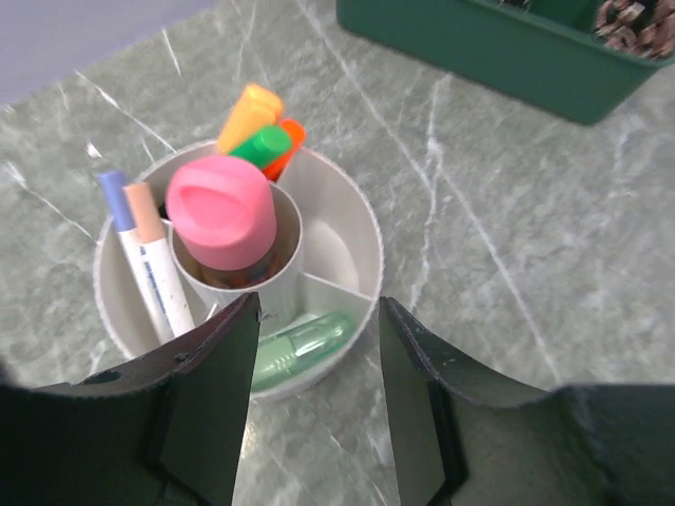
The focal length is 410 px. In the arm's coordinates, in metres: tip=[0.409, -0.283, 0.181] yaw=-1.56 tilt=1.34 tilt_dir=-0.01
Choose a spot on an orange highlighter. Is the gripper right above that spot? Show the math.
Orange highlighter: pixel (291, 127)
Spot straight below the gripper: (314, 349)
Offset right in the image: about -0.017 m
Offset up in the image: about 0.106 m
Image right, in the arm's axes = (cos(yaw), sin(yaw)) = (cos(-1.56), sin(-1.56)) = (0.011, -1.000)
Image up, in the arm's axes = (-sin(yaw), cos(yaw)) = (1.000, 0.011)
Move = offset right * image right + offset up * image up = -0.017 * (0.011, -1.000) + 0.106 * (1.000, 0.011) = (0.106, 0.018) m
Target = tip + move = (0.409, -0.283) + (0.106, 0.018) = (0.515, -0.265) m
Length of the move = sqrt(0.106^2 + 0.018^2) = 0.108 m
Lined up (within 0.02 m)? 0.108 >= 0.02, so no
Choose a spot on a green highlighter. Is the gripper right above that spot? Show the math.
Green highlighter: pixel (270, 142)
Spot straight below the gripper: (314, 349)
Offset right in the image: about -0.026 m
Offset up in the image: about 0.084 m
Image right, in the arm's axes = (cos(yaw), sin(yaw)) = (cos(-1.56), sin(-1.56)) = (0.011, -1.000)
Image up, in the arm's axes = (-sin(yaw), cos(yaw)) = (1.000, 0.011)
Move = offset right * image right + offset up * image up = -0.026 * (0.011, -1.000) + 0.084 * (1.000, 0.011) = (0.084, 0.027) m
Target = tip + move = (0.409, -0.283) + (0.084, 0.027) = (0.493, -0.256) m
Length of the move = sqrt(0.084^2 + 0.027^2) = 0.088 m
Lined up (within 0.02 m)? 0.088 >= 0.02, so no
